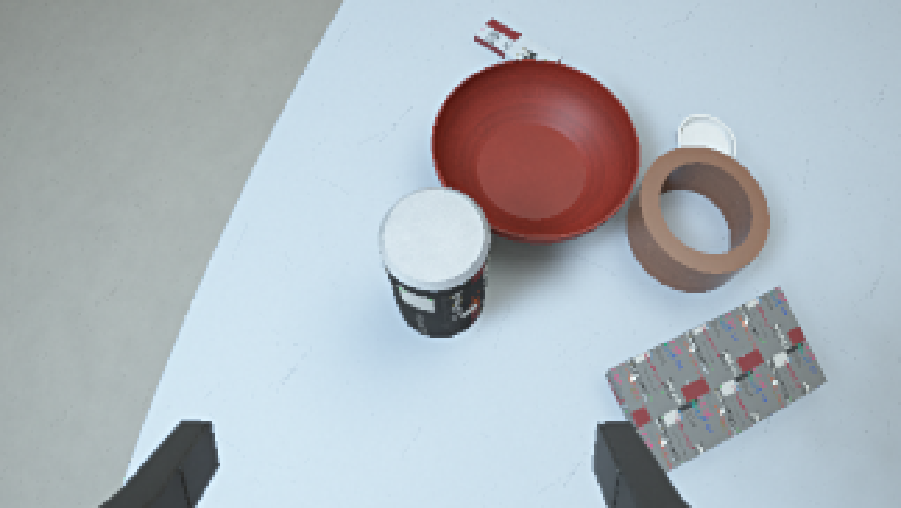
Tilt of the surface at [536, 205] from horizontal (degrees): 3
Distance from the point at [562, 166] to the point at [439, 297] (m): 0.199
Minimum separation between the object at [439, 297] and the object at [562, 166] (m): 0.017
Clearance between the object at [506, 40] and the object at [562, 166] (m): 0.023
